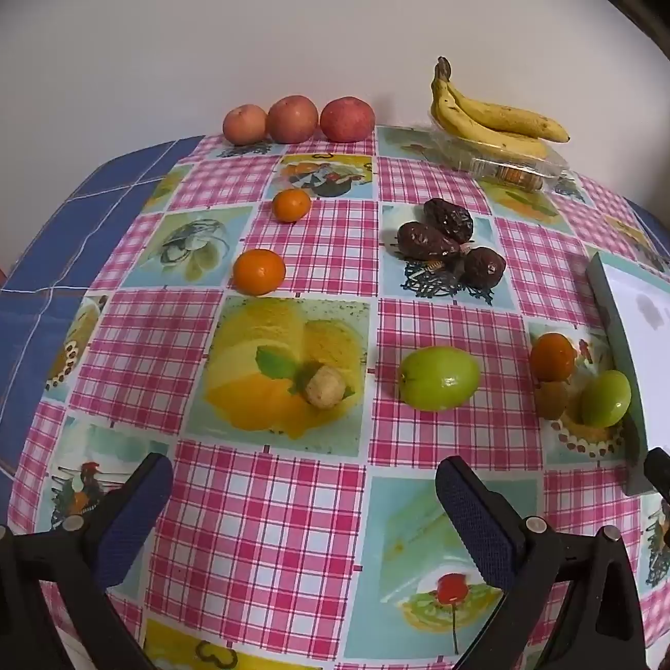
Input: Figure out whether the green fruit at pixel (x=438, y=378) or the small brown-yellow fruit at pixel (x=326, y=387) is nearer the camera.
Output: The green fruit is closer.
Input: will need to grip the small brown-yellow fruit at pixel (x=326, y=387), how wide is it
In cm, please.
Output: roughly 2.2cm
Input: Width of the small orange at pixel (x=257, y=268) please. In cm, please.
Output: About 3.9cm across.
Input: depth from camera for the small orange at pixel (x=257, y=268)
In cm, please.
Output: The camera is 22.1cm from the small orange at pixel (x=257, y=268).
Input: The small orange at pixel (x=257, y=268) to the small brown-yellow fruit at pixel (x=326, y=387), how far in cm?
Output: Around 10.1cm, point to point.
